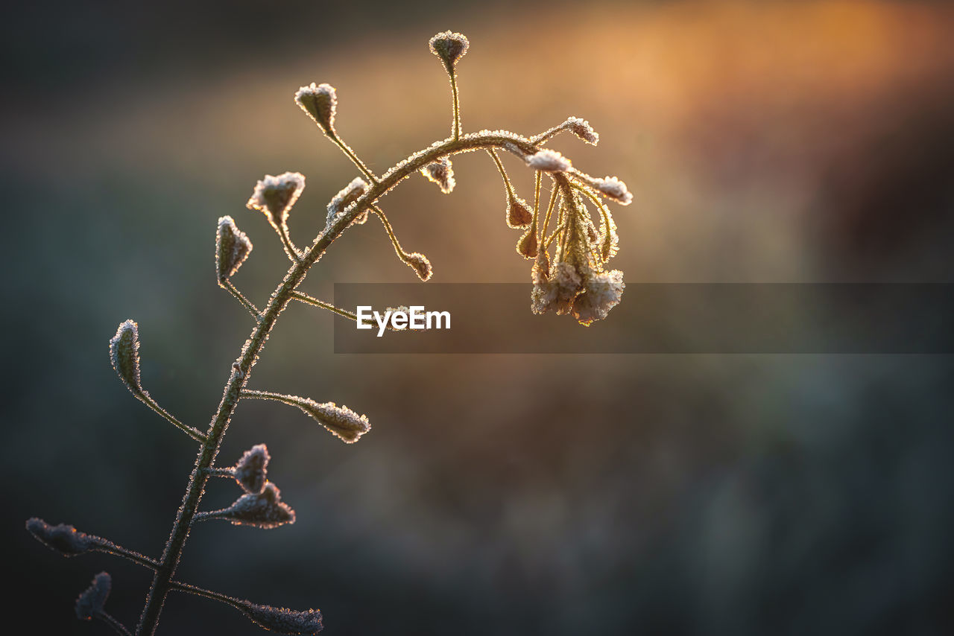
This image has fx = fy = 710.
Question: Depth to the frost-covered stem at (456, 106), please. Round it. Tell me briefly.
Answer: The frost-covered stem at (456, 106) lies at roughly 10 cm from the camera.

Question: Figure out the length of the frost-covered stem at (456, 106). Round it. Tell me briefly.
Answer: Physically, the frost-covered stem at (456, 106) is about 1 cm in length.

